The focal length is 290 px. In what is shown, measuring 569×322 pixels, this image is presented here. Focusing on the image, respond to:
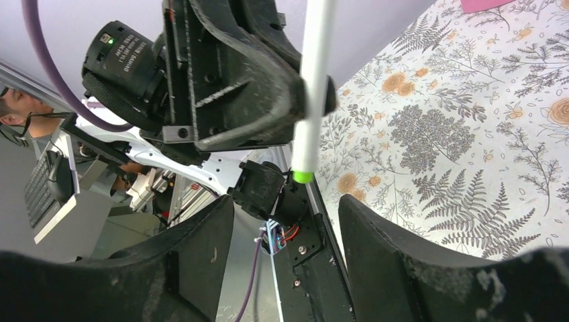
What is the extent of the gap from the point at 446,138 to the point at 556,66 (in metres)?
0.148

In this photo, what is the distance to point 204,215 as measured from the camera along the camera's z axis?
11.0 centimetres

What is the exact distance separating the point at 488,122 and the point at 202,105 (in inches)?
15.38

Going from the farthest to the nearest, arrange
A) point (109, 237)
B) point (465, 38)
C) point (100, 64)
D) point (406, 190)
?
1. point (109, 237)
2. point (465, 38)
3. point (406, 190)
4. point (100, 64)

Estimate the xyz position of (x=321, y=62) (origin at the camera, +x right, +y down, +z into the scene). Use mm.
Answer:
(12, -35, 101)

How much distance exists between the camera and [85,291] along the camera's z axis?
45 mm

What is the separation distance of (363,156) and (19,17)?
0.691 metres

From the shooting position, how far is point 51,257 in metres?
1.829

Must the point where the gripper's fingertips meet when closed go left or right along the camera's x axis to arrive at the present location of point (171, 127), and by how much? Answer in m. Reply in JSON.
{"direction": "left", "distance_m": 0.065}

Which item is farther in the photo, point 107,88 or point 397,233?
point 107,88

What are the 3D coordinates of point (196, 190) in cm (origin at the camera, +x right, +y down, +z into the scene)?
(-31.2, 8.9, 99.4)

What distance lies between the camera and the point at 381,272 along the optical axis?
0.080 metres

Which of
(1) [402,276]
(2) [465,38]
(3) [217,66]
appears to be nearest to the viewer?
(1) [402,276]

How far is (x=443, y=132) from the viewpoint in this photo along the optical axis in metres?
0.426

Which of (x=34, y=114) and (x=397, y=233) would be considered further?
(x=34, y=114)

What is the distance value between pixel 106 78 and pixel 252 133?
6.28 inches

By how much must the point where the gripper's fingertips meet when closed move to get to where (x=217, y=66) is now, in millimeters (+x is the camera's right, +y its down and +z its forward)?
(-39, -74, 15)

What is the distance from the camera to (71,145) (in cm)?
61.9

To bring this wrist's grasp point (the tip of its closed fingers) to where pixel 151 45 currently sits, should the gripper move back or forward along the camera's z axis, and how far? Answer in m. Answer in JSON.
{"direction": "forward", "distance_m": 0.080}

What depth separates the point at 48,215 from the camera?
0.713m

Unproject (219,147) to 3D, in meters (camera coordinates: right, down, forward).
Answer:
(-0.036, -0.009, 0.155)

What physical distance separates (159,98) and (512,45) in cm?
48.2

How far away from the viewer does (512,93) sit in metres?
0.382

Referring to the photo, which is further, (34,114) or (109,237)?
(109,237)

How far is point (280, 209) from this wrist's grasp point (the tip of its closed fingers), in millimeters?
364

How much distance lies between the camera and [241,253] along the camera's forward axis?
0.632 m

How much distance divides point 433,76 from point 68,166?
74.4 cm
